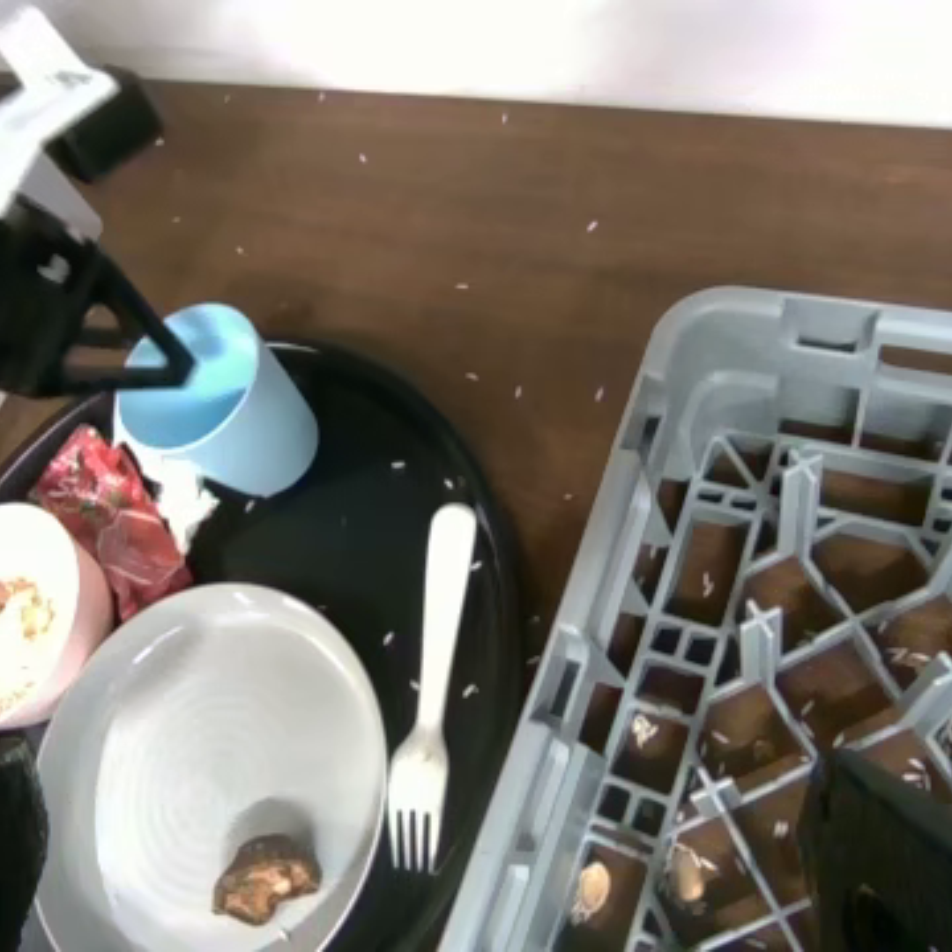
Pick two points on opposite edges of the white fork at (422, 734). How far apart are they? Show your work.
True size ≈ 15.9 cm
Edge pixels: (407, 867), (450, 502)
Size in the image = √((450 − 407)² + (867 − 502)²) = 368 px
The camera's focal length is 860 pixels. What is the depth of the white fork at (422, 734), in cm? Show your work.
Depth = focal length × true size / size in the image = 860 × 15.9 / 368 = 37.2 cm
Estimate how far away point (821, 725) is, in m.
0.322
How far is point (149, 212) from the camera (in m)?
0.602
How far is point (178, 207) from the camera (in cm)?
59.3
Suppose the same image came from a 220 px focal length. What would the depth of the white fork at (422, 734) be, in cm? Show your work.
Depth = focal length × true size / size in the image = 220 × 15.9 / 368 = 9.5 cm
